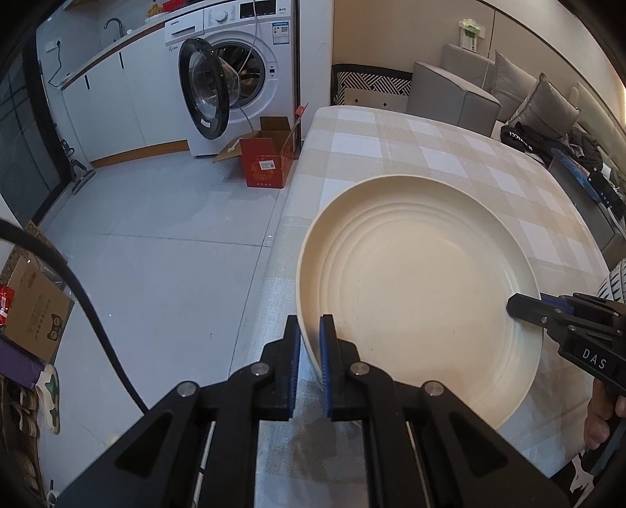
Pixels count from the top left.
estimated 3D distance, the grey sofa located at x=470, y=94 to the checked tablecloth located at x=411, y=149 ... 25.1 inches
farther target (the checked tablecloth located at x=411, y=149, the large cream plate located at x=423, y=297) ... the checked tablecloth
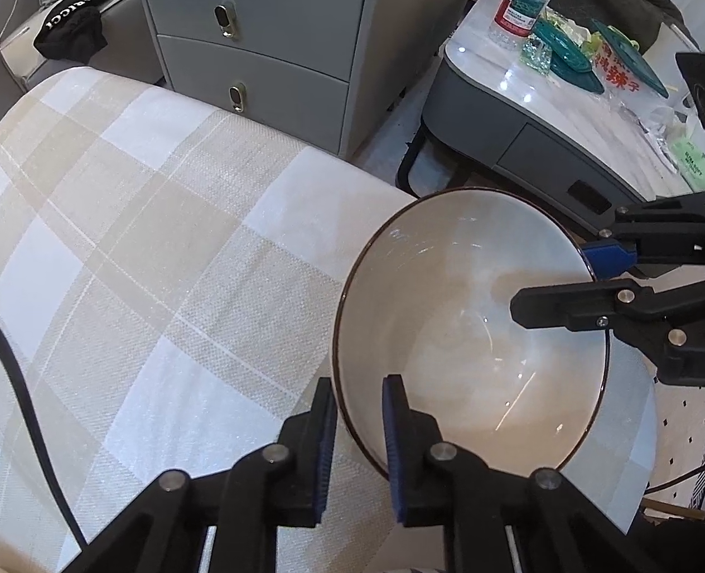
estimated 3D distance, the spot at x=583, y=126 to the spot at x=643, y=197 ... 5.5 inches
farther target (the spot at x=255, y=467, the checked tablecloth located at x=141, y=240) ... the checked tablecloth located at x=141, y=240
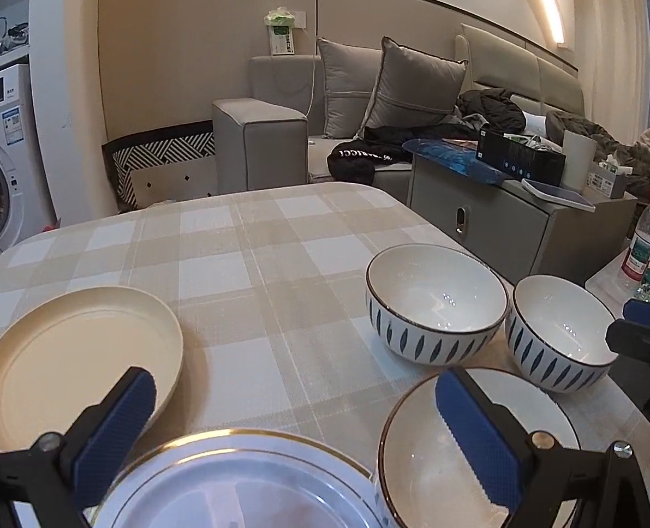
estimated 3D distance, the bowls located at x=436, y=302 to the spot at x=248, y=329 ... 6.7 inches
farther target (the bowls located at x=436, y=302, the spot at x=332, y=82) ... the spot at x=332, y=82
